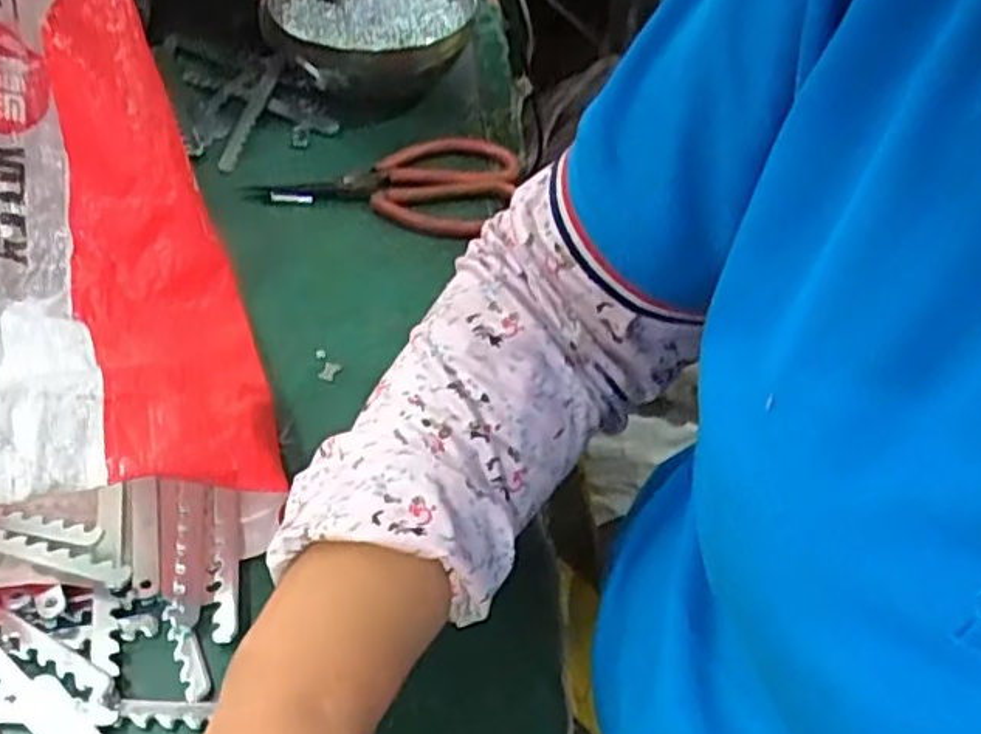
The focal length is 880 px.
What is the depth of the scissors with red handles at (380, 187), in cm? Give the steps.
Opposite edges: (250, 192), (481, 217)
Actual size ≈ 15.6 cm
Size in the image = √((481 − 250)² + (217 − 192)²) = 232 px
Depth = focal length × actual size / size in the image = 880 × 15.6 / 232 = 59.2 cm
